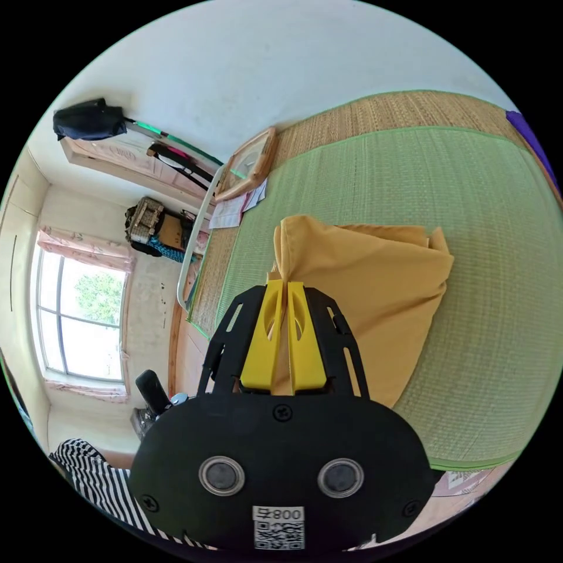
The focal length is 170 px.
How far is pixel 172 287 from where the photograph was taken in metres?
2.283

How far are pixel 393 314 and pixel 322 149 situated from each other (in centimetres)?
50.3

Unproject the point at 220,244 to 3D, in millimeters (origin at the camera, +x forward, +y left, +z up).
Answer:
(684, 285, 180)

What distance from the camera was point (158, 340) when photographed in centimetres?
214.9

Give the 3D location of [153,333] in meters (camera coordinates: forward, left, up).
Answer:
(2.096, 2.088, -0.753)

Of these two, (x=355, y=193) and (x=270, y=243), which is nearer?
(x=355, y=193)

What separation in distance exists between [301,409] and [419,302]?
0.798 feet

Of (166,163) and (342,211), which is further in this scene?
(166,163)

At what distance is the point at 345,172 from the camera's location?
34.0 cm

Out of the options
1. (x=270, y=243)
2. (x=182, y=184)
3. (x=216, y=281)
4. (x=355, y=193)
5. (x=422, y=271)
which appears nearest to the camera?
(x=422, y=271)

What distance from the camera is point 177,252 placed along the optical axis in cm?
186.7

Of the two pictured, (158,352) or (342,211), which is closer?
(342,211)

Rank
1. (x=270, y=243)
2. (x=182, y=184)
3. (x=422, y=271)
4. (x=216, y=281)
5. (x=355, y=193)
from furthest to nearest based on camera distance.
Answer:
1. (x=182, y=184)
2. (x=216, y=281)
3. (x=270, y=243)
4. (x=355, y=193)
5. (x=422, y=271)

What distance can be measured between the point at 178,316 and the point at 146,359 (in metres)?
0.953

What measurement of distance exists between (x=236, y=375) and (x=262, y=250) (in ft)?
1.482

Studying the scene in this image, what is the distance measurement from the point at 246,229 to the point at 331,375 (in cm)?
58.8

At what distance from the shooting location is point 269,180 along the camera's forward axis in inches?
21.50

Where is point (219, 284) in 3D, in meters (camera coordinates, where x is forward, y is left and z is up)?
(0.604, 0.250, 0.005)

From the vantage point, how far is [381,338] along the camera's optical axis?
0.216 metres

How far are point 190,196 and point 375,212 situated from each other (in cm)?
189.3

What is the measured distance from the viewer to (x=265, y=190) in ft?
1.783

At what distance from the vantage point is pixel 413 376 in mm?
186

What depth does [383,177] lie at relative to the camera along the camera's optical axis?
27.4 cm
